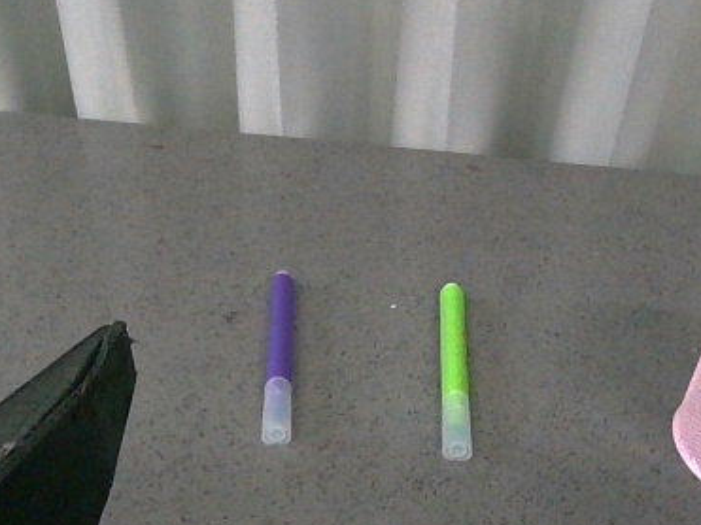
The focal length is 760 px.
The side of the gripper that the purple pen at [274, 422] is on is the left.
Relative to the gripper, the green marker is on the right.
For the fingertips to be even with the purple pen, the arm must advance 21.1 centimetres.
